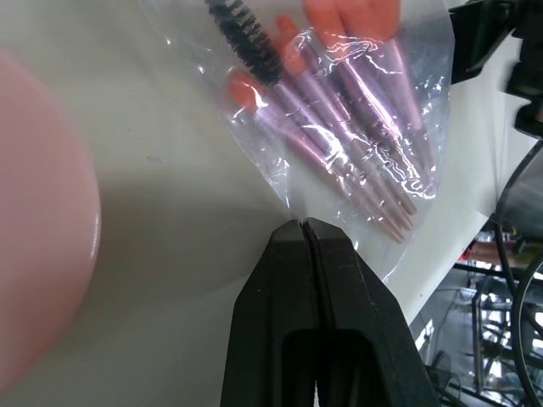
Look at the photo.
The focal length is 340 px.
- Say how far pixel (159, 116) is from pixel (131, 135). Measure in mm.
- 7 millimeters
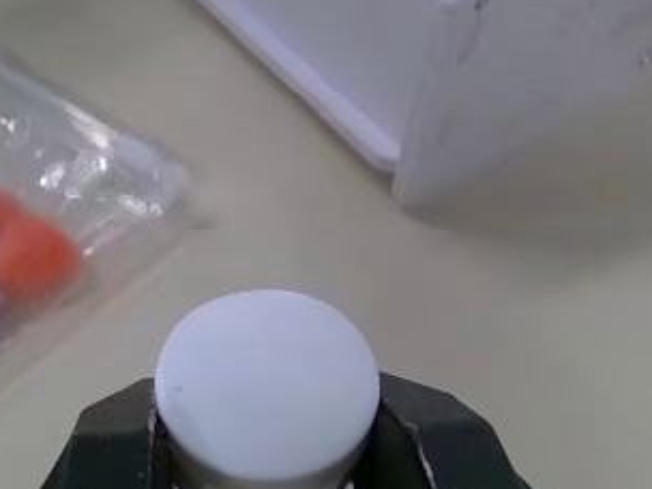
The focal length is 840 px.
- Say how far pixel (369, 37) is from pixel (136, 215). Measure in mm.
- 76 millimeters
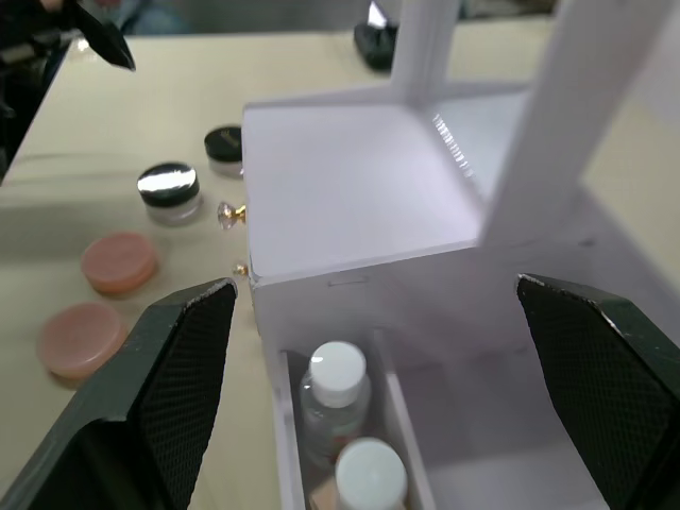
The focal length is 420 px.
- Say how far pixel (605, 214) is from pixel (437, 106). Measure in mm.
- 140 millimeters
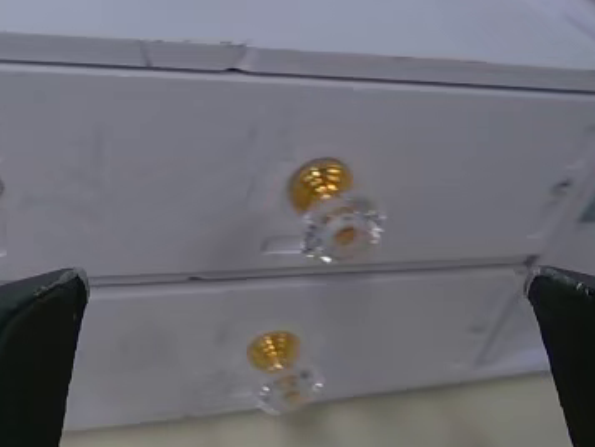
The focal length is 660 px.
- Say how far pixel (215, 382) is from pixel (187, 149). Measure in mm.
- 73 millimeters
